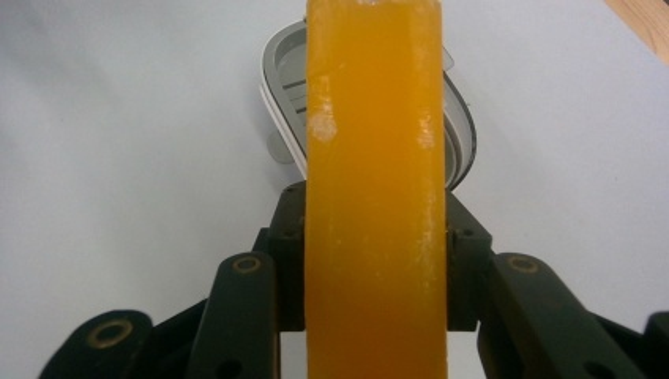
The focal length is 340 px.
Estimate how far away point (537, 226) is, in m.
0.213
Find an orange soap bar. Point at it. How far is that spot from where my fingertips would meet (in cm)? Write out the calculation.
Where the fingertips would meet: pixel (361, 209), depth ≈ 11.2 cm
Orange soap bar: pixel (374, 255), depth ≈ 6.9 cm
Forward = object depth - fingertip depth = 6.9 - 11.2 = -4.3 cm
Right of the fingertips ≈ -0.1 cm
Down from the fingertips ≈ 0.7 cm
Straight-line distance = sqrt(forward^2 + right^2 + down^2) = sqrt((-4.3)^2 + (-0.1)^2 + 0.7^2) = 4.4 cm
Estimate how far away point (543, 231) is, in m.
0.212
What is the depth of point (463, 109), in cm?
16.1
